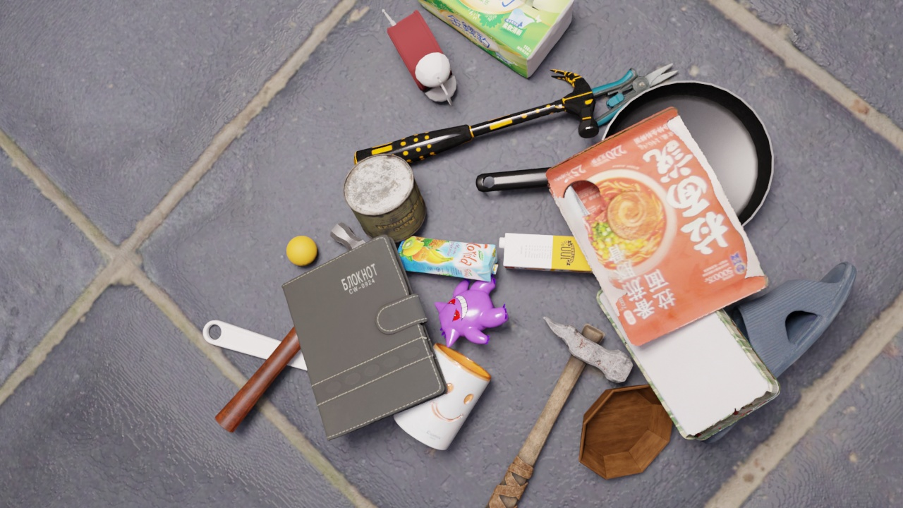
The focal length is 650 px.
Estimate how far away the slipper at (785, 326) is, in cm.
76.2
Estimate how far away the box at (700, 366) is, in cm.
74.3
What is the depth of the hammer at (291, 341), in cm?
84.4
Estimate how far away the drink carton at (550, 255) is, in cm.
81.2
